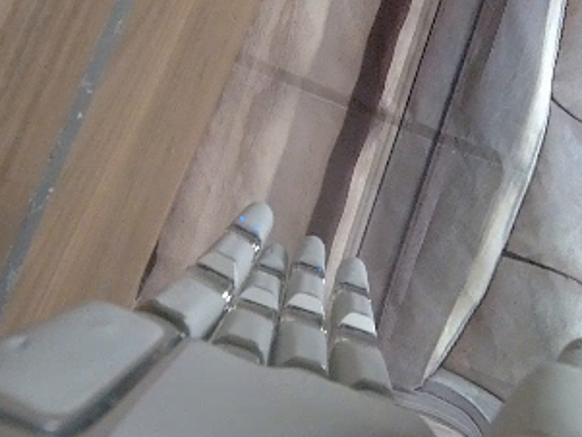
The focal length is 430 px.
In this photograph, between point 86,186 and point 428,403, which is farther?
point 428,403

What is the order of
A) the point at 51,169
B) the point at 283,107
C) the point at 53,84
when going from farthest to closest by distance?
the point at 283,107, the point at 51,169, the point at 53,84

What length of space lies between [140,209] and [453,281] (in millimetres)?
367

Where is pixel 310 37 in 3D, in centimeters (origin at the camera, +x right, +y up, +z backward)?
(2.7, 20.2, -55.2)

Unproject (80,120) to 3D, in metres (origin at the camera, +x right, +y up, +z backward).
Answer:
(-0.127, 0.053, -0.285)

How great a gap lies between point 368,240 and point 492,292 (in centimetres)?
16.8

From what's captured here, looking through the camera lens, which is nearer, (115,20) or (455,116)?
(115,20)

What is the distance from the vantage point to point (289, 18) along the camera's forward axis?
0.555 metres

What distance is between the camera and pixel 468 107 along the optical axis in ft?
1.708

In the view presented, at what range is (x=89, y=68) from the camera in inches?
10.84

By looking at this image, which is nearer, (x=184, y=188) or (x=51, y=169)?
(x=51, y=169)

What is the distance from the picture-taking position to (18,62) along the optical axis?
22.1cm

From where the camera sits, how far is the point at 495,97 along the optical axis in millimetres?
513

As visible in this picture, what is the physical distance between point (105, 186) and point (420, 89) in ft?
1.228

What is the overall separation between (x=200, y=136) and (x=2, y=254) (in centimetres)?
29.4

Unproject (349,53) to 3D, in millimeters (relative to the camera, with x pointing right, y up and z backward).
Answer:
(75, 186, -548)

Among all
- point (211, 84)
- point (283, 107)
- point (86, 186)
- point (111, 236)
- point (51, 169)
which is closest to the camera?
point (51, 169)

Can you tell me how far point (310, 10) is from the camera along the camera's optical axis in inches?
21.86

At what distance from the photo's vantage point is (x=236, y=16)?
0.493m

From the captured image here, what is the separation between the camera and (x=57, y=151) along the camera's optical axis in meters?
0.276

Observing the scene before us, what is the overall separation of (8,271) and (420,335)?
0.428 m

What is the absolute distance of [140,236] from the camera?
465 mm

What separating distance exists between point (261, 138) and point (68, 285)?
0.896ft
